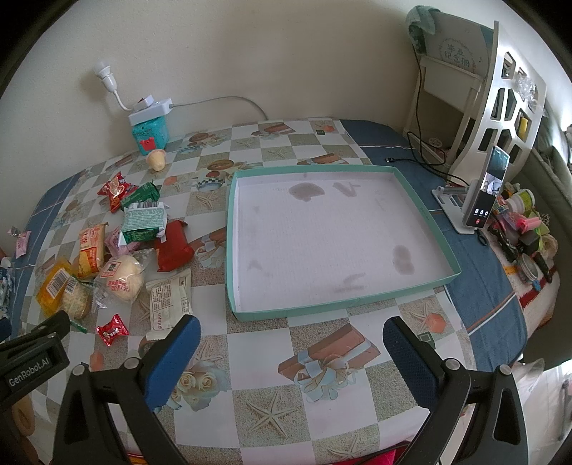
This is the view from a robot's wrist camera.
Which object, the shallow teal tray at column 431, row 224 or pixel column 442, row 346, has more distance to the camera? -> The shallow teal tray at column 431, row 224 is farther.
How far is pixel column 198, row 242 from where the picture was taken? I need it in millimeters. -> Its depth is about 285 mm.
Report the depth value at pixel column 110, row 220. I need it in millimeters. -> That's 310 mm.
Camera distance of pixel column 129, row 173? I need it in millimeters. -> About 397 mm from the camera.
